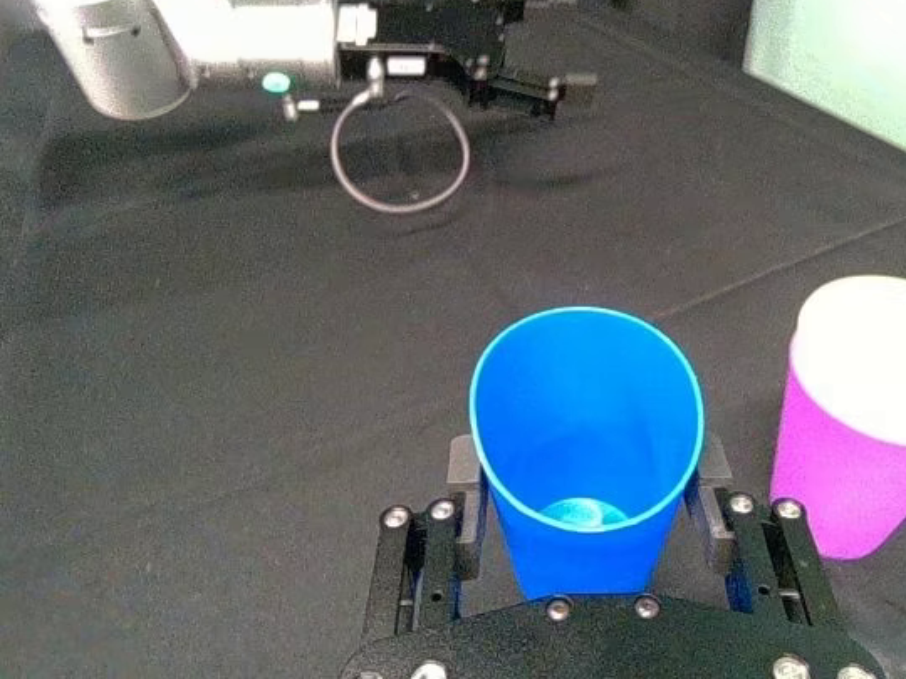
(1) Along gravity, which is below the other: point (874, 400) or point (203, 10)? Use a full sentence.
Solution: Of point (874, 400) and point (203, 10), point (874, 400) is lower.
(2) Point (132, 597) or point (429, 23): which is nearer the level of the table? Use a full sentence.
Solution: The one that's lower is point (132, 597).
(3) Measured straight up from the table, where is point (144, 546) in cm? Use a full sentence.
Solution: Relative to the table, the height of point (144, 546) is 0.0 centimeters.
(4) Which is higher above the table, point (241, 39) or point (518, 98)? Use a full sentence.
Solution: Of point (241, 39) and point (518, 98), point (241, 39) is higher.
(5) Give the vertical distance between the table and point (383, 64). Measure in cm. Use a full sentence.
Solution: Measured up from the table, point (383, 64) is at 9.9 centimeters.
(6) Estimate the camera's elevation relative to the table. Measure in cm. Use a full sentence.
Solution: The camera is 23.7 centimeters above the table.
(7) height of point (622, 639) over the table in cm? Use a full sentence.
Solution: Relative to the table, the height of point (622, 639) is 13.1 centimeters.
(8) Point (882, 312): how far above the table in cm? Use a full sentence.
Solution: Measured up from the table, point (882, 312) is at 9.2 centimeters.
